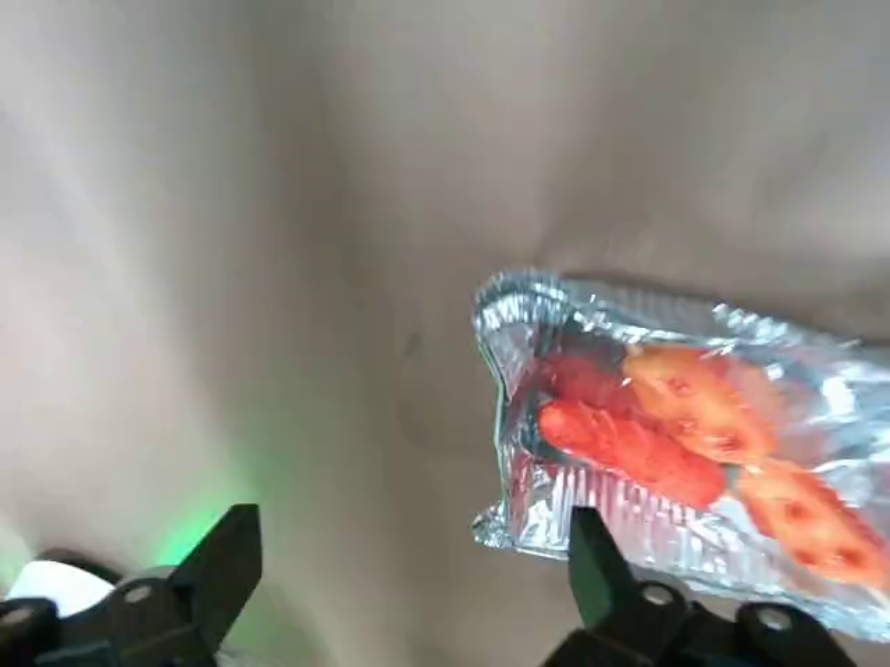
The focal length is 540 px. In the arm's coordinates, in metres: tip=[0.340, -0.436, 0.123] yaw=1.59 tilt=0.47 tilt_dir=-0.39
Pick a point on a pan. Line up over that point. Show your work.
Pan: at (668, 417)
Where the gripper would land: (486, 308)
Gap right in the picture ≈ 0.088 m
Gap up in the picture ≈ -0.035 m
Picture right, in the arm's axes = (cos(yaw), sin(yaw)) = (cos(1.59), sin(1.59)) = (-0.019, 1.000)
Picture up, in the arm's axes = (-sin(yaw), cos(yaw)) = (-1.000, -0.019)
Move = gap right · picture right + gap up · picture up = 0.088 · (-0.019, 1.000) + (-0.035) · (-1.000, -0.019) = (0.033, 0.089) m
New position = tip + move = (0.340, -0.436) + (0.033, 0.089) = (0.373, -0.347) m
Length of the move = √(0.033² + 0.089²) = 0.095 m
Lined up to begin with (within 0.02 m)? 0.095 ≥ 0.02, so no
